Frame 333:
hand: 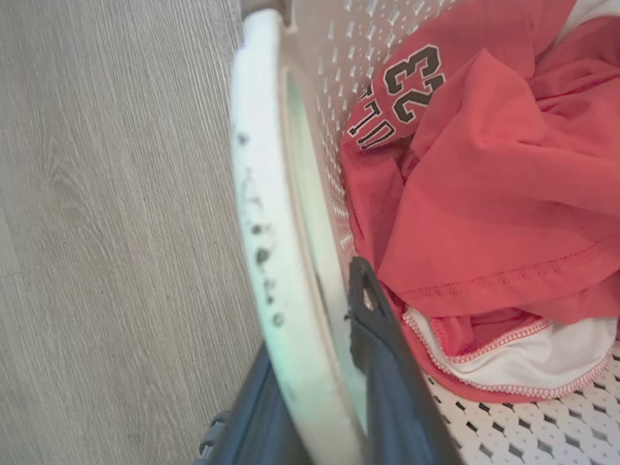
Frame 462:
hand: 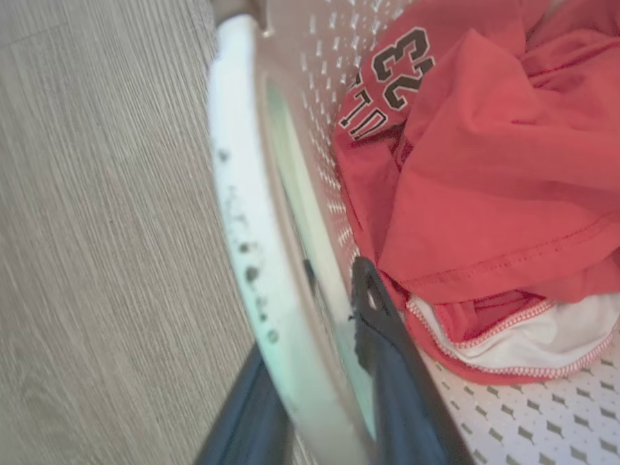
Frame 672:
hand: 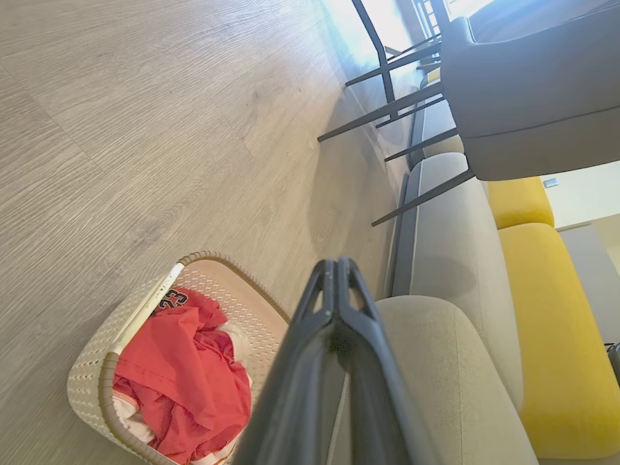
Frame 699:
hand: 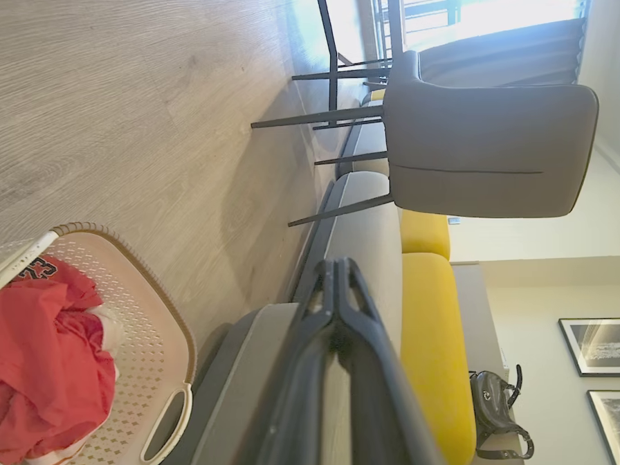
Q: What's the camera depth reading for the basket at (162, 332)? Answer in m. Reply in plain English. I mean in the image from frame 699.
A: I'd estimate 0.515m.
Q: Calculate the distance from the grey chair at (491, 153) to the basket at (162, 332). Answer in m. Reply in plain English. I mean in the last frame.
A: ~0.874m
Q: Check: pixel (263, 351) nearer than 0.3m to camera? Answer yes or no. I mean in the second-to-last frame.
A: No
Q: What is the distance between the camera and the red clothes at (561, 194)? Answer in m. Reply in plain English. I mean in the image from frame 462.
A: The camera is 0.129m from the red clothes at (561, 194).
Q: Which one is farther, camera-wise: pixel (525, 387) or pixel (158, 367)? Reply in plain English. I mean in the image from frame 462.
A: The farther one is pixel (158, 367).
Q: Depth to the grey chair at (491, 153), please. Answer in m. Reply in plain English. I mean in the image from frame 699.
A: Depth: 0.874m.
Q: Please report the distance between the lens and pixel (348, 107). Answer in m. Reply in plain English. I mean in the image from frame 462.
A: It's roughly 0.164m from the lens.
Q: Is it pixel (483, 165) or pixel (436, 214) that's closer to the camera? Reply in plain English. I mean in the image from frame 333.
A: It looks like pixel (483, 165) is nearer.
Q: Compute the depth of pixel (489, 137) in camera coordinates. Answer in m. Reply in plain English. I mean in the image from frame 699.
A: That's 0.858m.
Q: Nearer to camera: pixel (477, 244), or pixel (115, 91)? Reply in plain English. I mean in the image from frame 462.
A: Closer: pixel (477, 244)
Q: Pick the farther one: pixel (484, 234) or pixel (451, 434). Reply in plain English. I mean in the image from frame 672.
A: Pixel (484, 234) sits farther back.
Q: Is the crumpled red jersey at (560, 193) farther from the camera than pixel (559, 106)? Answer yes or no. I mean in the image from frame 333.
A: No
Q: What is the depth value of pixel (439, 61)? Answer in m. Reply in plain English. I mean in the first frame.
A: Estimated at 0.155m.
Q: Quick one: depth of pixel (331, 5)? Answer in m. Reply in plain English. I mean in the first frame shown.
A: It's about 0.114m away.
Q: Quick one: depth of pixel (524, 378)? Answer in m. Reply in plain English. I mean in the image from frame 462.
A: Depth: 0.159m.
